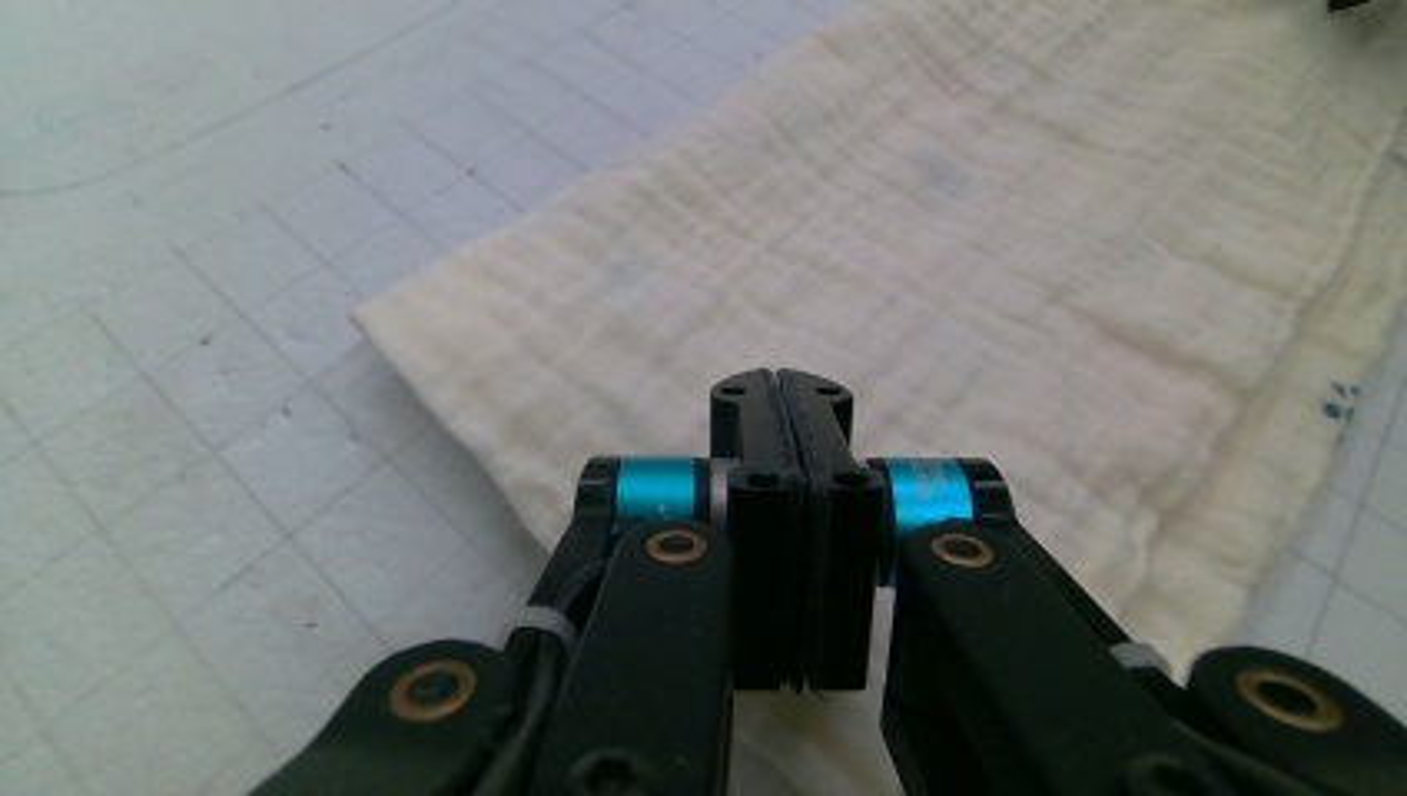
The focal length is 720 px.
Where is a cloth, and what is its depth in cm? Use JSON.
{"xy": [1027, 210], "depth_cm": 17.7}
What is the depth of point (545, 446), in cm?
13.3
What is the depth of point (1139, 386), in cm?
15.0
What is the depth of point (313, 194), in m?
0.163
